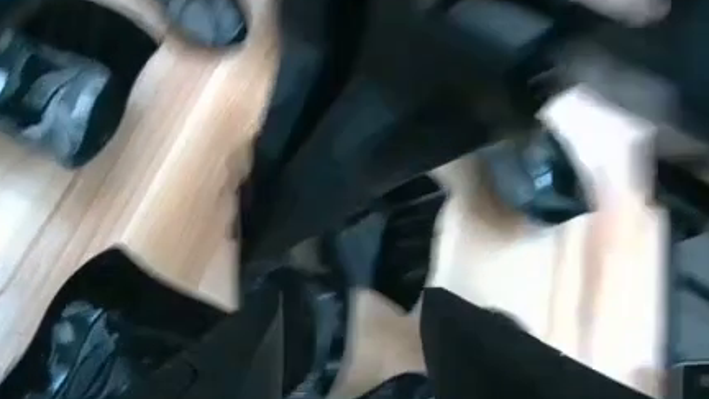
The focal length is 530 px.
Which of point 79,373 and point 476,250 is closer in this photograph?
point 79,373

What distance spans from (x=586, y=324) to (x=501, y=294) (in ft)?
0.242

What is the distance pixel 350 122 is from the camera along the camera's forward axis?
0.133m

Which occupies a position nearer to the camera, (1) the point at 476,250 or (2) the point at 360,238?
(2) the point at 360,238

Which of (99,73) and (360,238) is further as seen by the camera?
(360,238)

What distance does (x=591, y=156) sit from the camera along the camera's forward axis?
44.3cm

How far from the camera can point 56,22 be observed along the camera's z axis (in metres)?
0.250

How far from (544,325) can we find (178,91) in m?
0.270

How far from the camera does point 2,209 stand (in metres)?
0.227

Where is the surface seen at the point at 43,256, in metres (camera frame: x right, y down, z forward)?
(-0.141, 0.026, 0.228)

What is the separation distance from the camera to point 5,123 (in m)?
0.233

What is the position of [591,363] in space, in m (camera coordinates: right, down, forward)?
(0.156, 0.109, 0.361)

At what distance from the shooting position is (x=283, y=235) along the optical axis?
15.3 centimetres

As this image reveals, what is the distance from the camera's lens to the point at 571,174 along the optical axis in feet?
1.238

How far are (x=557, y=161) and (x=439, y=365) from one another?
0.309 metres

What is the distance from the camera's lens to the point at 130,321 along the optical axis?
0.707 ft

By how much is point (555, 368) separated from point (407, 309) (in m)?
0.221

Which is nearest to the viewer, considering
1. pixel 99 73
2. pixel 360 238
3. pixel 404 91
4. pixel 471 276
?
pixel 404 91

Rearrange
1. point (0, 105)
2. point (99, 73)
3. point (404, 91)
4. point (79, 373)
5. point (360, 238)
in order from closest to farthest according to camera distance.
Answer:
1. point (404, 91)
2. point (79, 373)
3. point (0, 105)
4. point (99, 73)
5. point (360, 238)

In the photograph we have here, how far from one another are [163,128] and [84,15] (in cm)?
6.6

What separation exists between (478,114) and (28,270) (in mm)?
206

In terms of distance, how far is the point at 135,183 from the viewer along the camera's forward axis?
10.27 inches

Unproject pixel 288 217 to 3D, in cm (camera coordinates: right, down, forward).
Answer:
(-1.9, 0.5, 14.9)
